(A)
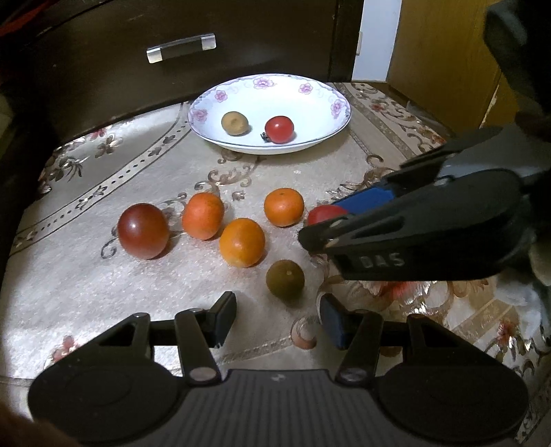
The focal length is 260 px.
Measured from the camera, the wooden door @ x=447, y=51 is 47.3 centimeters away.
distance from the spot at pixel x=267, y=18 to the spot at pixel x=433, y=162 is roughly 29.6 centimeters
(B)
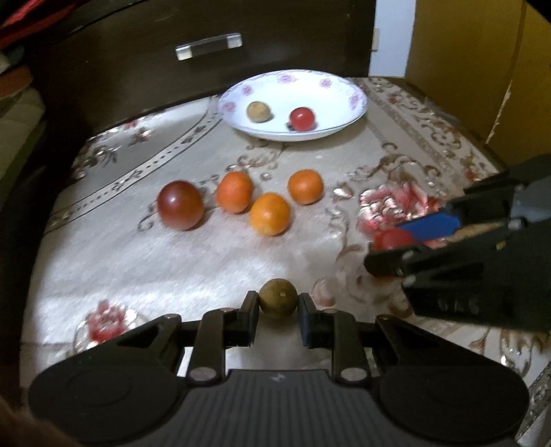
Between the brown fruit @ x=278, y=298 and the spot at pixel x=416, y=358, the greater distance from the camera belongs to the brown fruit @ x=278, y=298.
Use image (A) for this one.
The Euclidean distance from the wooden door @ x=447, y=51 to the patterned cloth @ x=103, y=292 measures 92.5 centimeters.
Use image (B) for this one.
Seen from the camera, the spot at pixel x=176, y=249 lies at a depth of 20.1 centimeters.
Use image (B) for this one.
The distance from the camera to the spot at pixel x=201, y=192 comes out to 23.6 centimeters.
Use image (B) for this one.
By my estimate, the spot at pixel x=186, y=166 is 26.2 centimeters from the camera.
